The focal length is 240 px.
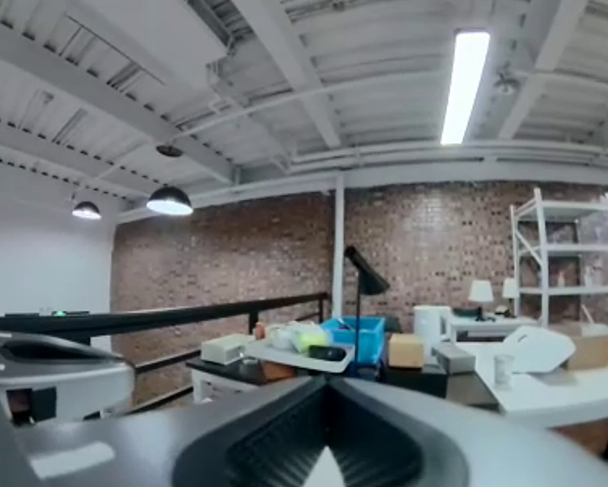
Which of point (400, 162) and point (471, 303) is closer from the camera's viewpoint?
point (471, 303)

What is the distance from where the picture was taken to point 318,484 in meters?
0.302

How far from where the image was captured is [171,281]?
4.196 m

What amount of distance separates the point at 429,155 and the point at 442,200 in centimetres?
55.8

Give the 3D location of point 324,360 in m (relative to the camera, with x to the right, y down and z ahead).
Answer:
(0.064, 0.383, 0.740)

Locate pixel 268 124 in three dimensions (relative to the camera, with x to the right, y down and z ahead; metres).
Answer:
(-0.422, -1.371, 2.698)

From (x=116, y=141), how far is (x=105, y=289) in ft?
11.870

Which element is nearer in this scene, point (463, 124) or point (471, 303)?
point (463, 124)

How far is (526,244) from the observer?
6.248ft

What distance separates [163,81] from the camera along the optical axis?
1720 millimetres

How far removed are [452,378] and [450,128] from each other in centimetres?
186.4

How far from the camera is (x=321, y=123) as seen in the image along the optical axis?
7.655 feet

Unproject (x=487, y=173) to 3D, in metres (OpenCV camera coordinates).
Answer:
(2.168, -0.883, 2.407)

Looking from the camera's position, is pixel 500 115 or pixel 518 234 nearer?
pixel 500 115

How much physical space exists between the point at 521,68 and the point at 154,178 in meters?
5.462

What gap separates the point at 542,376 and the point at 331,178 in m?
2.996

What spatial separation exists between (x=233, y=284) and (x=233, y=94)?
2.565 metres

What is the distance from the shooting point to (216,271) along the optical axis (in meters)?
3.788

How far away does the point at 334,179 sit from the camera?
3.183 meters

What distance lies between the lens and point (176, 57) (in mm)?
1430

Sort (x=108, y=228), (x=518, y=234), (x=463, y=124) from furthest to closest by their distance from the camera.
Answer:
1. (x=108, y=228)
2. (x=518, y=234)
3. (x=463, y=124)

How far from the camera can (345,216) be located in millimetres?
3062

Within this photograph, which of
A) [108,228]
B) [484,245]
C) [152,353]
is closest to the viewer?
[484,245]
